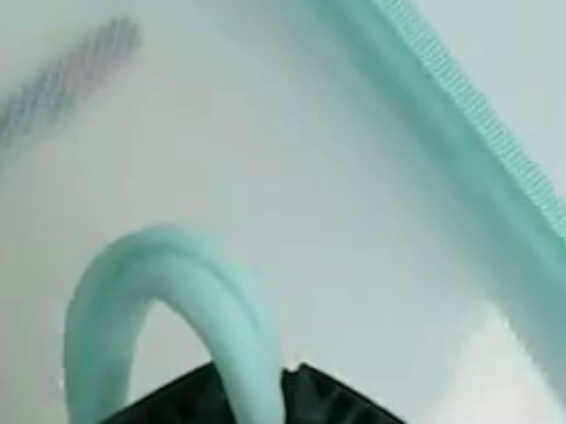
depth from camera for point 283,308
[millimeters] Approximately 225 millimeters.
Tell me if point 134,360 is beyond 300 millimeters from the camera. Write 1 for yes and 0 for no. 0
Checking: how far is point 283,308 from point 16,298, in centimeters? approx 6.0 centimeters
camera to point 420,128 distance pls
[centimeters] Maybe 26.2 centimeters.
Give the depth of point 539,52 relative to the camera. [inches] It's about 11.4 inches away.
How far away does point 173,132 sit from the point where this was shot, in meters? Roughly 0.236 meters.
